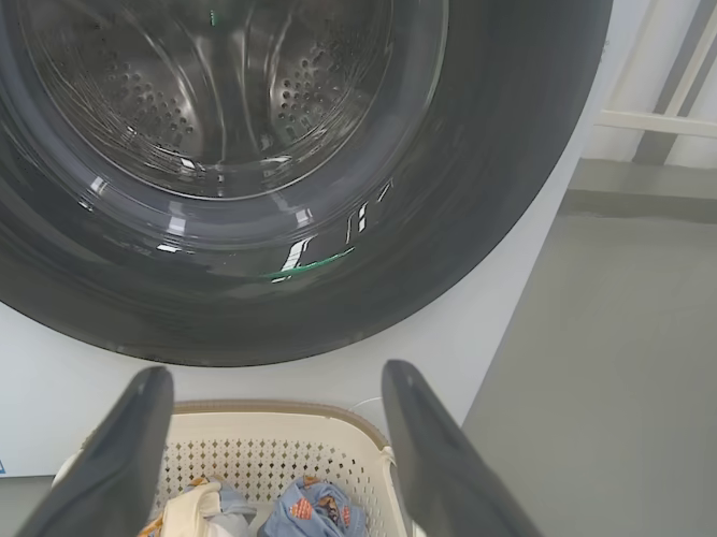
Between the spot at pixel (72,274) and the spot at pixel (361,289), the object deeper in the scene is the spot at pixel (361,289).
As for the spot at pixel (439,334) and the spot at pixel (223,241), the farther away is the spot at pixel (439,334).
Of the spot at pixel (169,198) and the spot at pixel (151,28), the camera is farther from the spot at pixel (169,198).
